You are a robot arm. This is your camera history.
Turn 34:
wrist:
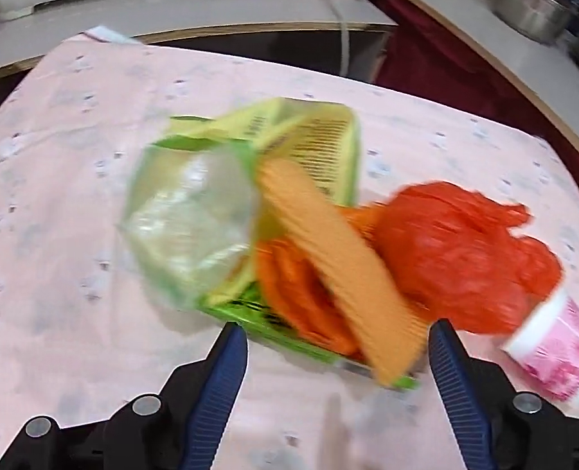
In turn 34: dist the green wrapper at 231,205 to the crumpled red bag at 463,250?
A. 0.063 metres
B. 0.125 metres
B
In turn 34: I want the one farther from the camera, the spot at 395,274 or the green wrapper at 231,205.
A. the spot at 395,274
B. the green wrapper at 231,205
A
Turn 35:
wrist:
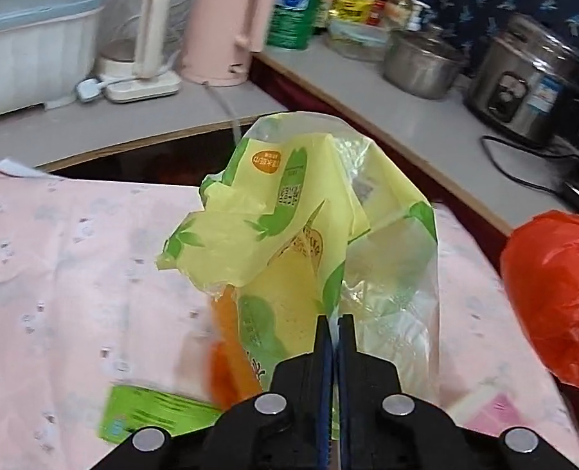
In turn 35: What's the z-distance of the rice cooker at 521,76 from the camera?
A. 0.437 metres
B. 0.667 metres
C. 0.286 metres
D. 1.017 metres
B
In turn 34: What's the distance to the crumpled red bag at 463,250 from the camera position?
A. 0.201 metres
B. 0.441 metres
A
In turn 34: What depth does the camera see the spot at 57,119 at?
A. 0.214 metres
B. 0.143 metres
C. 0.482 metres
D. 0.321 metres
D
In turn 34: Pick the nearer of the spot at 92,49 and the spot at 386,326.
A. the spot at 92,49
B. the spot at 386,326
B
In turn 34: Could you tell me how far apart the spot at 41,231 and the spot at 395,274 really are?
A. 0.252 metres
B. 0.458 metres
A
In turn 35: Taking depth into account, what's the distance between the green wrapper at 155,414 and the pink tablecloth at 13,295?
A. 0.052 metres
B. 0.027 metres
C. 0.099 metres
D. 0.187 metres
D
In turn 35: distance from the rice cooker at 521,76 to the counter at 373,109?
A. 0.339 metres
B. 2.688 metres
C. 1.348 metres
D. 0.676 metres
A
